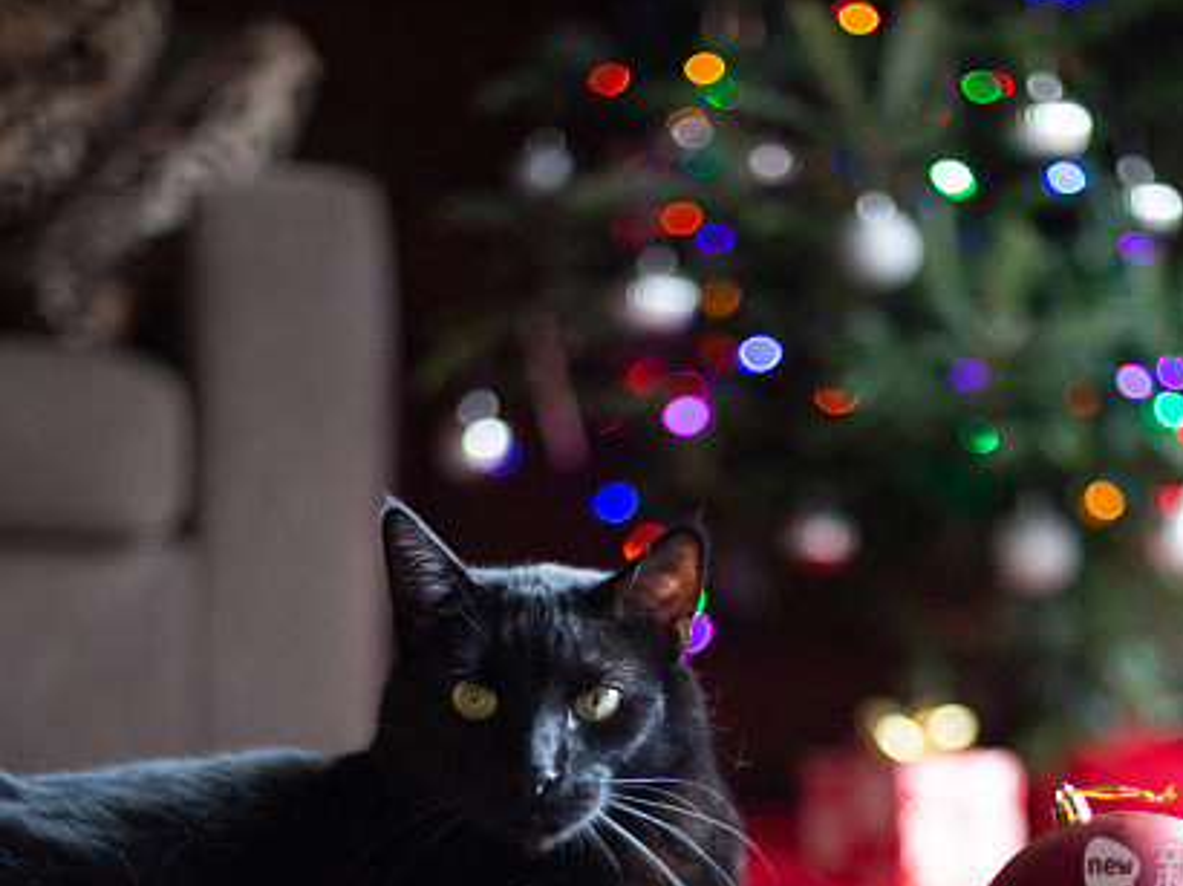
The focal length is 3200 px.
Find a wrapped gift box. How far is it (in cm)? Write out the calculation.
Location: (910, 823)
Endpoints: (797, 821), (1022, 826)
Apparent span = sqrt((1022 - 797)^2 + (826 - 821)^2) = 225 px
Physical span ≈ 12.8 cm
Depth = focal length * physical span / apparent span = 3200 * 12.8 / 225 = 182.0 cm
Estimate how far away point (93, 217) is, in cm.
175.4
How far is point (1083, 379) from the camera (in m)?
1.797
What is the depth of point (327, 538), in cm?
172.6
